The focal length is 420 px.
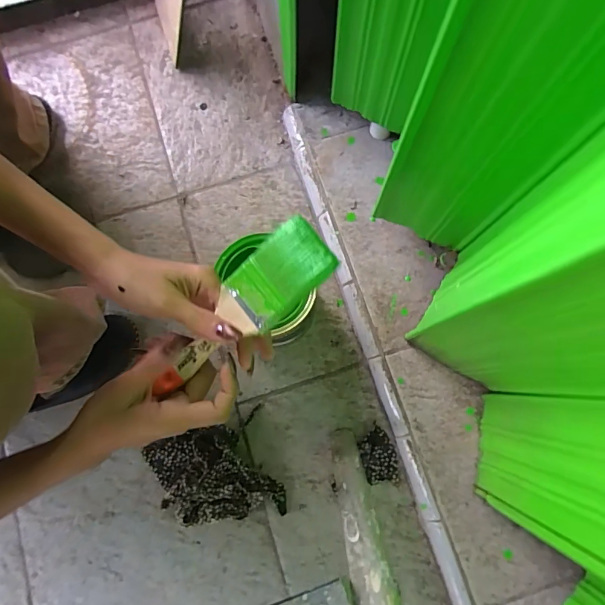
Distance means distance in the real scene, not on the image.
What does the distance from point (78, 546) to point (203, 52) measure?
0.685 meters

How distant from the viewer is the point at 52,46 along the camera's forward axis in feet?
2.058

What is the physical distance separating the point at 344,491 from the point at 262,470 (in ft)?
0.482

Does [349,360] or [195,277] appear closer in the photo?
[195,277]

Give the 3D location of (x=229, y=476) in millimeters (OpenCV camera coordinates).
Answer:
(-87, 207, 504)

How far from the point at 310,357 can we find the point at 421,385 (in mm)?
142

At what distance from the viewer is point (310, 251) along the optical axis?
0.962ft

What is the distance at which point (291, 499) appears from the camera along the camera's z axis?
51.6 centimetres

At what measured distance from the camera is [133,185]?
0.590m

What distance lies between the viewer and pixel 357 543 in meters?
0.334

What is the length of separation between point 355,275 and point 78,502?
1.453 feet

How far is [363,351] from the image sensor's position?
53.5 cm

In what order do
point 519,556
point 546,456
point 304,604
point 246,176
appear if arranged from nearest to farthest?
point 304,604, point 546,456, point 519,556, point 246,176

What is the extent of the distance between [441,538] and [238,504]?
9.43 inches

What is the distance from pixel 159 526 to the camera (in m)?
0.512

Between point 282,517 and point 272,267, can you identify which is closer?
point 272,267

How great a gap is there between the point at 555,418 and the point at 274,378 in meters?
0.310

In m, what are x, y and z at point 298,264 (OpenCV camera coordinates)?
(-0.003, -0.027, 0.295)

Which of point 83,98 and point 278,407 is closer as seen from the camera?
point 278,407

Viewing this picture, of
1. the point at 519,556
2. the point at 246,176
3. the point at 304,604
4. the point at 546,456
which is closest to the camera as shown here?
the point at 304,604

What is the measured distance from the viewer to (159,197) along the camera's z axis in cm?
58.8

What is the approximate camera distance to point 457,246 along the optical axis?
0.483 metres

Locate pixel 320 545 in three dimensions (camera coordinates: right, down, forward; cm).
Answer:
(2.2, 28.9, 50.4)
